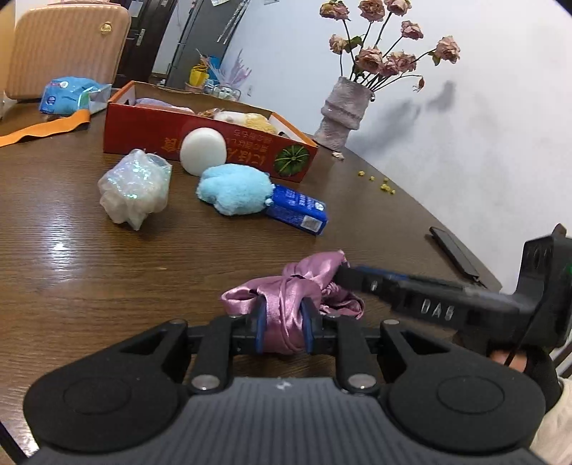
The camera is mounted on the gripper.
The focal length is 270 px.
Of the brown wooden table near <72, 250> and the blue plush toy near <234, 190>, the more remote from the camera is the blue plush toy.
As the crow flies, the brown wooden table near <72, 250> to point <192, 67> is 3154 millimeters.
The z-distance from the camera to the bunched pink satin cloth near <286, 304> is 142 millimeters.
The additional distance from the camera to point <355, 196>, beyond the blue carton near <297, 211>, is 214 millimeters.
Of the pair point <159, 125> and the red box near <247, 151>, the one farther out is the red box near <247, 151>.
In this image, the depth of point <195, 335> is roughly 90 millimeters.
